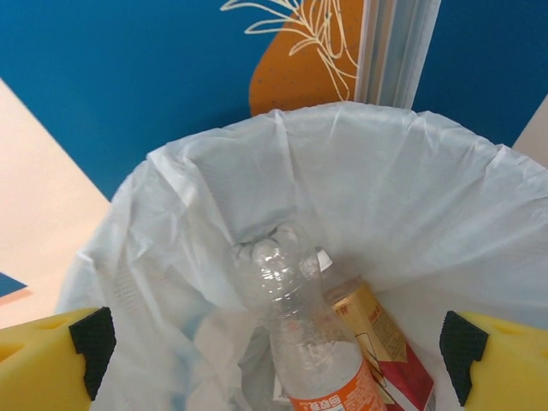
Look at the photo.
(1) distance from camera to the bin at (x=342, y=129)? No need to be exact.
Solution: approx. 23 cm
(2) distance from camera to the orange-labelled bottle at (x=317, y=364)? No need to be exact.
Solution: approx. 25 cm
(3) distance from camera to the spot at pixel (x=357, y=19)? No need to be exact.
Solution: approx. 26 cm
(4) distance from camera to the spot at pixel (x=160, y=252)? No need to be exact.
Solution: approx. 21 cm
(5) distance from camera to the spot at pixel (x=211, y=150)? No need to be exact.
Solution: approx. 22 cm
